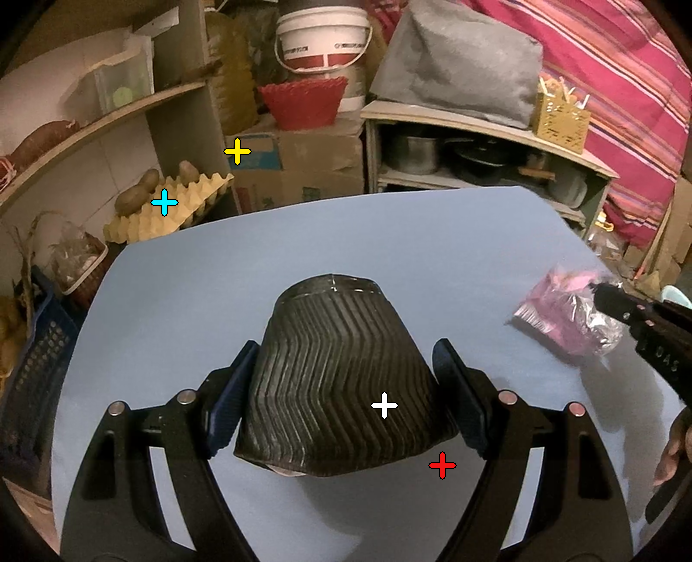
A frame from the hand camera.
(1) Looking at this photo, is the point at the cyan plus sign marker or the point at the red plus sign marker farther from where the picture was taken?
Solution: Probably the point at the cyan plus sign marker.
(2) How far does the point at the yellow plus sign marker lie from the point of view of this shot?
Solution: Its depth is about 587 mm.
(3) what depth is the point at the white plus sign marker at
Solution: 81 mm, roughly.
